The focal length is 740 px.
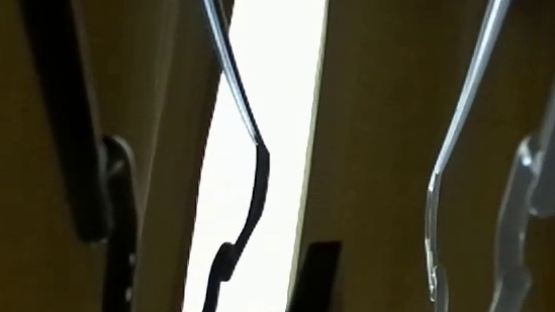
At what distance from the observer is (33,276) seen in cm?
109.5

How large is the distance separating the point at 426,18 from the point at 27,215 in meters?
0.749

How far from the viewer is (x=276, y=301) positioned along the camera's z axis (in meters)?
1.251

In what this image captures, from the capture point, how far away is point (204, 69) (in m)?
1.207

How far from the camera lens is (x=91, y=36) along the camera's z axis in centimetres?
115.0

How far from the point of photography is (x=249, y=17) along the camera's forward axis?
1.300 meters

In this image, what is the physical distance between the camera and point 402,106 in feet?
4.369

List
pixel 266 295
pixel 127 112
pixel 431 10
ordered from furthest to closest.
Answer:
1. pixel 431 10
2. pixel 266 295
3. pixel 127 112

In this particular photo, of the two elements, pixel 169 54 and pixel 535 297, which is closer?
pixel 169 54

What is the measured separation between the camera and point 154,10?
1.157 metres

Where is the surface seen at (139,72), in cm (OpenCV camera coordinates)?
(-19.7, -12.2, 113.7)

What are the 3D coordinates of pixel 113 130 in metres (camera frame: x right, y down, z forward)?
(-0.231, -0.036, 1.127)

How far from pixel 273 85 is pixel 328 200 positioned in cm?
21.9

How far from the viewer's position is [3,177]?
1094 mm

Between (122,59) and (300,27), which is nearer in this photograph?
(122,59)

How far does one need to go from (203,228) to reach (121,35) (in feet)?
1.037

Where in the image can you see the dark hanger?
(59,47)

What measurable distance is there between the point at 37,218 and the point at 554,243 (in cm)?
93.7
